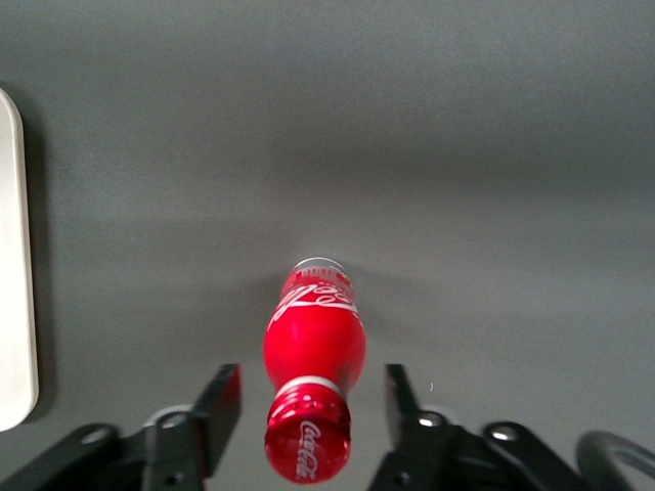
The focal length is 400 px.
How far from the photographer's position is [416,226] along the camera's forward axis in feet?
0.964

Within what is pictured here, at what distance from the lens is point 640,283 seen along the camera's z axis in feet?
0.989

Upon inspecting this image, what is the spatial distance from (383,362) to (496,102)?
21.1 cm

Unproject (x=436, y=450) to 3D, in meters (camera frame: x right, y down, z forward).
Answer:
(0.024, 0.047, 0.089)

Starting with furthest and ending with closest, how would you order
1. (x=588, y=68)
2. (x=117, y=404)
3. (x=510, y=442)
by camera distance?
1. (x=117, y=404)
2. (x=588, y=68)
3. (x=510, y=442)

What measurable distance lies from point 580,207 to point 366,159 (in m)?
0.164

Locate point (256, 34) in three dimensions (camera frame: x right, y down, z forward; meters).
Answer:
(-0.053, -0.148, 0.272)

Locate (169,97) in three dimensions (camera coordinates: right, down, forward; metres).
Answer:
(-0.115, -0.105, 0.278)

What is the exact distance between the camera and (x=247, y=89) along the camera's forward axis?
27.8cm

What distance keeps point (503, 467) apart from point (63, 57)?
34.4cm

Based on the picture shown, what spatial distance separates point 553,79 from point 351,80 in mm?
144

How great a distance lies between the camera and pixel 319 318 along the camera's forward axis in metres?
0.177

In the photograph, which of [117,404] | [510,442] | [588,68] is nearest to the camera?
[510,442]

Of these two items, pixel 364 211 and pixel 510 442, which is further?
pixel 364 211

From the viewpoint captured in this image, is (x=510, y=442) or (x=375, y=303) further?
(x=375, y=303)

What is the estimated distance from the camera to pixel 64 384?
305 millimetres

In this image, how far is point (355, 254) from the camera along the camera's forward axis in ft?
0.970

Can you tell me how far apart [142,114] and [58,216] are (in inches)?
3.88

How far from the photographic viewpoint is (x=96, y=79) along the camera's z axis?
27.5 centimetres

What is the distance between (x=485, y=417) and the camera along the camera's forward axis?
1.027ft

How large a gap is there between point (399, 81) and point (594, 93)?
0.140 meters

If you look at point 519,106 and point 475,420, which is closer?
point 519,106

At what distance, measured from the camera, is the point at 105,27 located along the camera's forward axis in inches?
10.64
